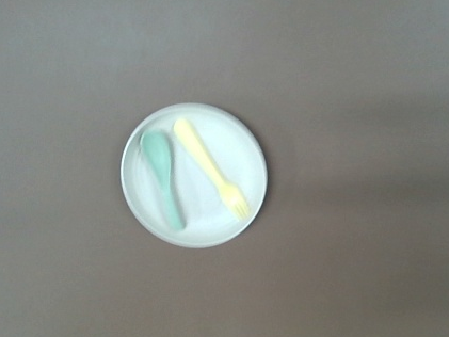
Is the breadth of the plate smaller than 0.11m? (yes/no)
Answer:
no
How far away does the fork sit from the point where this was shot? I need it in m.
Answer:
0.584
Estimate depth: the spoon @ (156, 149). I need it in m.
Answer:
0.561
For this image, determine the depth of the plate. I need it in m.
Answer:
0.563
